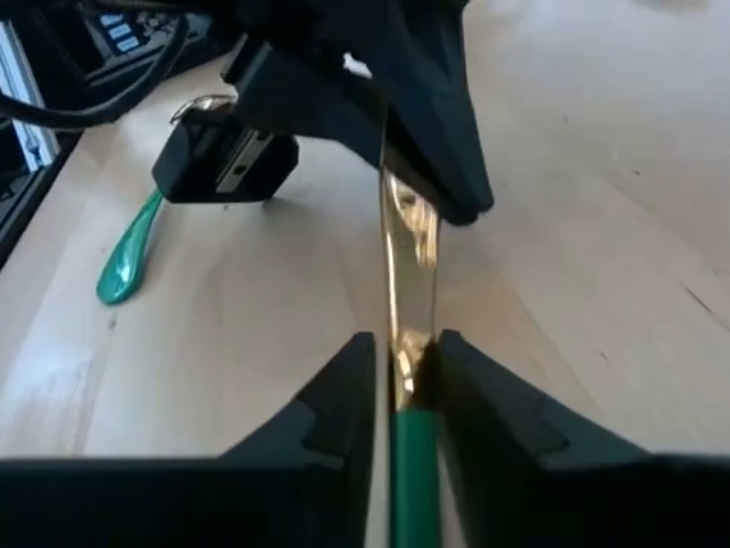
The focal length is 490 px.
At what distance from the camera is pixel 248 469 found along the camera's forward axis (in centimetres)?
3.4

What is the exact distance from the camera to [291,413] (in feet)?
0.221

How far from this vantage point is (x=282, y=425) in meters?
0.064

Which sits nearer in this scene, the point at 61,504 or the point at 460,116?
the point at 61,504

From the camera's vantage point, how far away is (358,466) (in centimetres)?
6.9

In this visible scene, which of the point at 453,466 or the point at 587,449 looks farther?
the point at 453,466

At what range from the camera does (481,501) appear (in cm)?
8.0

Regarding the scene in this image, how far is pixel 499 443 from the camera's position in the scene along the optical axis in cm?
7.2

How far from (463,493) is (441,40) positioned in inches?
4.97

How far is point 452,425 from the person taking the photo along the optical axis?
0.095 meters

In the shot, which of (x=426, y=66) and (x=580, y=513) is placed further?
(x=426, y=66)

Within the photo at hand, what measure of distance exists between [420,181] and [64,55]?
1.453ft

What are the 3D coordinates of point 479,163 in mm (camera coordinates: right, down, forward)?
(35, -33, 149)

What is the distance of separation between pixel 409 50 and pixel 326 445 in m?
0.120

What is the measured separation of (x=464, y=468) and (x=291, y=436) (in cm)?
4.1

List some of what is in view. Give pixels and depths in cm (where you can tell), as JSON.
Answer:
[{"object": "green-handled spoon", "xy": [126, 250]}, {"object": "knife", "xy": [408, 242], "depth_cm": 14.4}, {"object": "green handle", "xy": [406, 434]}]

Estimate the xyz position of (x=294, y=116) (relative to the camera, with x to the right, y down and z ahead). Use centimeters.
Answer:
(-2.4, -5.3, 16.7)

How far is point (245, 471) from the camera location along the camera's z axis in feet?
0.112
